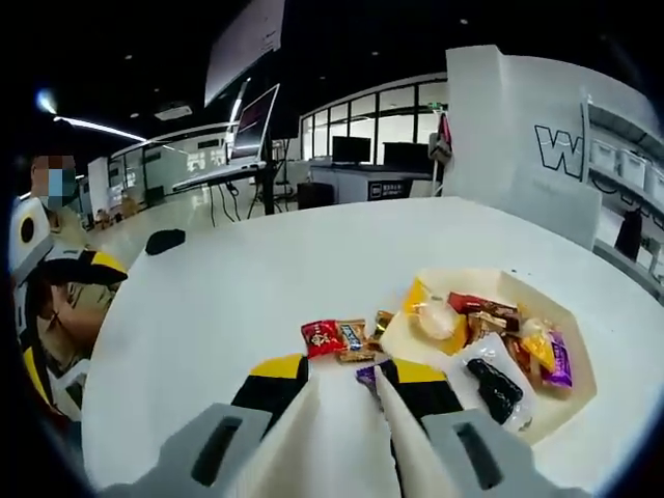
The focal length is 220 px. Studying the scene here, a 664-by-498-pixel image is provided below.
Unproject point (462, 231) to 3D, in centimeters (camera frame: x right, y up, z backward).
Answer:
(27.3, 6.6, -45.4)

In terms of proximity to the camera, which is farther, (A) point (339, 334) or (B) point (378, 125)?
(B) point (378, 125)

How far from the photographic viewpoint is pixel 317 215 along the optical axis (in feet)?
1.722

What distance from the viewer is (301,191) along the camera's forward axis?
2491 mm

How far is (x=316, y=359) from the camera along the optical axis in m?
0.161

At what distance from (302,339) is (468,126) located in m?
2.666

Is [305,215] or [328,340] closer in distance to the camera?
[328,340]

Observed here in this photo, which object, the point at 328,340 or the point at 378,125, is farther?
the point at 378,125

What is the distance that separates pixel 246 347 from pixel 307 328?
0.190ft

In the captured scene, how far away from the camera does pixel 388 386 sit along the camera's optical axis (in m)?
0.082

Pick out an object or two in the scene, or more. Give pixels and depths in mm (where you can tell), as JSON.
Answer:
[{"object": "container", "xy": [576, 342]}, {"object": "white table", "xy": [208, 311], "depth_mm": 201}]

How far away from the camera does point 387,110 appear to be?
3328mm

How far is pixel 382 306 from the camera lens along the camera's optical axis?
22.2 centimetres

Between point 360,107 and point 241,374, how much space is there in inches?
195.01

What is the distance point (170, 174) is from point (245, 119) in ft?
17.406

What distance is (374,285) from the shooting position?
0.846 feet

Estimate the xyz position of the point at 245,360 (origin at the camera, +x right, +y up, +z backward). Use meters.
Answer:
(-0.081, -0.082, -0.153)

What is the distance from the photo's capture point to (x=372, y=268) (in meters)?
0.296
